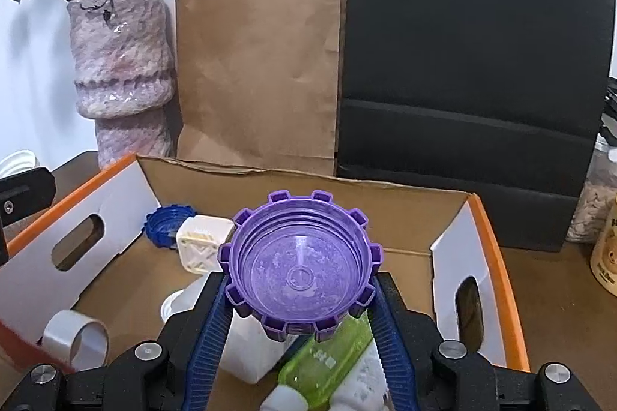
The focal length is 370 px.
Given the location of the cardboard box @ (x=437, y=239), the move that brings the green bottle @ (x=310, y=377) there in camera terms is 0.12 m right, 0.06 m up and 0.13 m forward.
Sliding the purple notched lid over to the green bottle would move it in the image in this vertical direction: down.
Moving the purple notched lid over to the cardboard box @ (x=437, y=239) requires a horizontal shift in the frame to the right.
the depth move for the purple notched lid to reach the cardboard box @ (x=437, y=239), relative to the camera, is farther
